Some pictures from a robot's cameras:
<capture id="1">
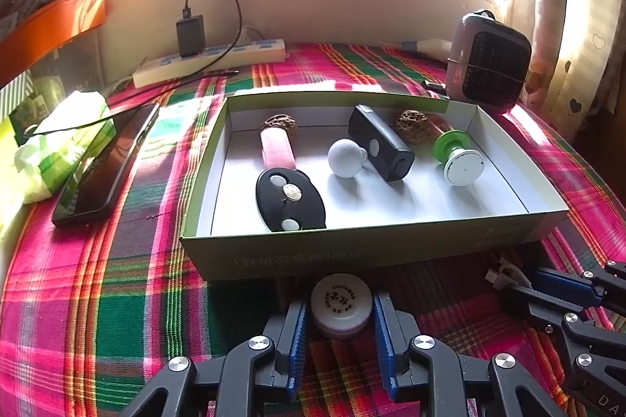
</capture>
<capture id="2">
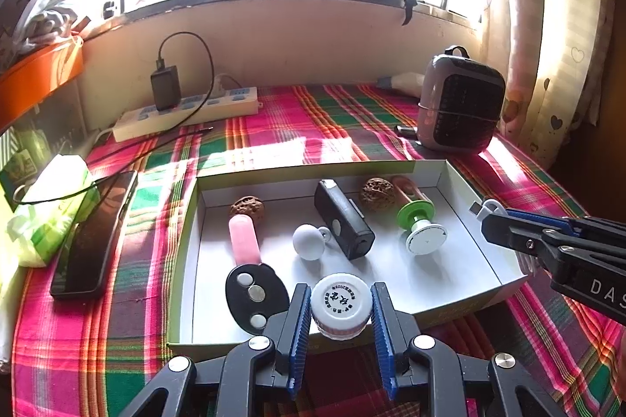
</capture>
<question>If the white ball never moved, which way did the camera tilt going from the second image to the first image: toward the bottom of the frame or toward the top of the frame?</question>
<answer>Toward the bottom of the frame</answer>
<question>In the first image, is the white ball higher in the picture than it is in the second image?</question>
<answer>Yes</answer>
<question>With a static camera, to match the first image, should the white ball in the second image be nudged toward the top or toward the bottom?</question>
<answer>Toward the top</answer>
